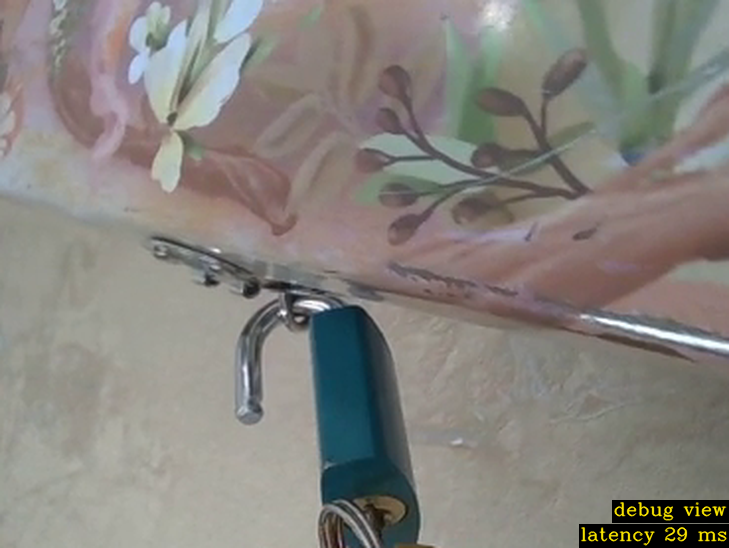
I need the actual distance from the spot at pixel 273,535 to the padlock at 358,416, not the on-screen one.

0.123 m

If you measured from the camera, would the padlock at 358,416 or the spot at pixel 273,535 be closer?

the padlock at 358,416

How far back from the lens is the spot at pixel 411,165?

0.082 m

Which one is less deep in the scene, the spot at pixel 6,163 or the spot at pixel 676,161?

the spot at pixel 676,161

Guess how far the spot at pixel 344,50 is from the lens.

0.091 m

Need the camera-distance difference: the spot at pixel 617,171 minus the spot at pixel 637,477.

-0.073 m

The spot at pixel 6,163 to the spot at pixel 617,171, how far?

0.123 m

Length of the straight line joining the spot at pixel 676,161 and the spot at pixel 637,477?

0.093 m

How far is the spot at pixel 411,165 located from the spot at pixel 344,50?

0.019 m

